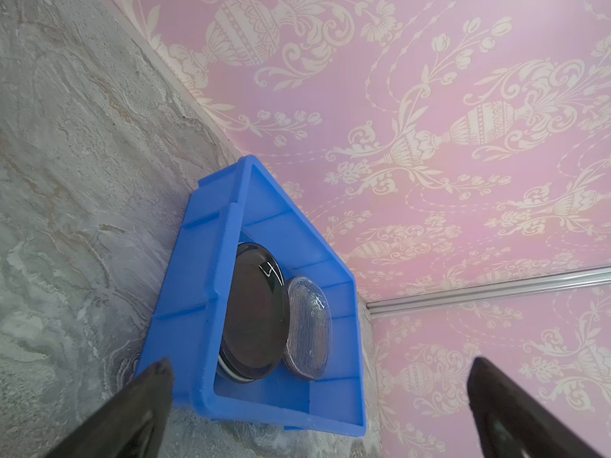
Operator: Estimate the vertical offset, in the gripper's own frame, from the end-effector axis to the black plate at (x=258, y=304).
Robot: Down: 8 in
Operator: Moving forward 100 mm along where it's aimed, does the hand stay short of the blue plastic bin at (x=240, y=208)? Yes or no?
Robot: Yes
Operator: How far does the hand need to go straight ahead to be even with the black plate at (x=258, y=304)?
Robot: 9 in
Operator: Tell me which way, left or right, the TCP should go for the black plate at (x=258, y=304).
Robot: Left
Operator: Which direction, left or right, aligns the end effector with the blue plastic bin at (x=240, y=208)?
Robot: Left
